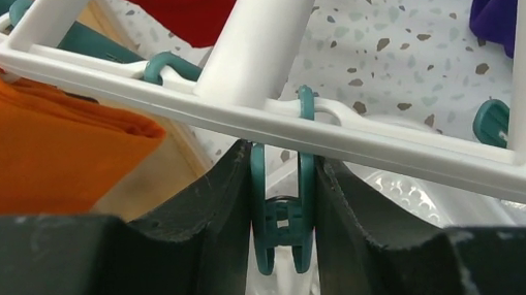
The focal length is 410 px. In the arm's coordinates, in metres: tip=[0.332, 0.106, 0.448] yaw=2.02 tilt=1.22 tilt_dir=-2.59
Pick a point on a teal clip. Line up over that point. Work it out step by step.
Teal clip: at (282, 221)
Spot straight below the gripper: (282, 146)
Gap right in the image ≈ 0.006 m
Gap up in the image ≈ -0.027 m
Image right, in the arm's axes = (cos(yaw), sin(yaw)) = (cos(2.02), sin(2.02)) = (-0.434, 0.901)
Image up, in the arm's axes = (-sin(yaw), cos(yaw)) = (-0.901, -0.434)
Move = gap right * image right + gap up * image up = 0.006 * (-0.434, 0.901) + (-0.027) * (-0.901, -0.434) = (0.022, 0.017) m
Goal = tip + move = (0.332, 0.106) + (0.022, 0.017) = (0.354, 0.123) m
Distance to move = sqrt(0.022^2 + 0.017^2) = 0.028 m
Lined up before the move (within 0.02 m)? 0.028 >= 0.02, so no
